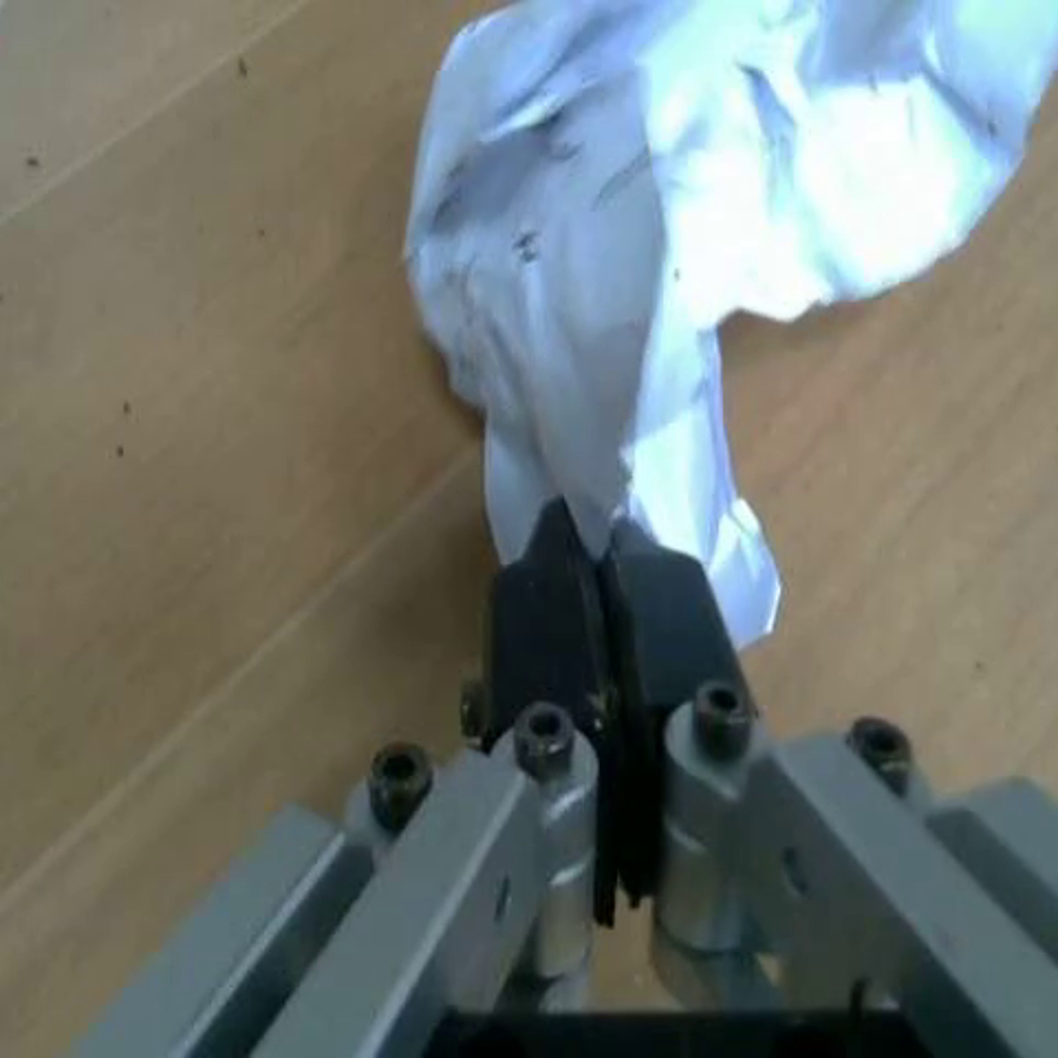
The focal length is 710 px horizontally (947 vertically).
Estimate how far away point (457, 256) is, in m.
0.14
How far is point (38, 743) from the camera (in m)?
0.15
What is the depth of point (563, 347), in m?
0.12
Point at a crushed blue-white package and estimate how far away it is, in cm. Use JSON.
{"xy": [646, 170], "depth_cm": 11.8}
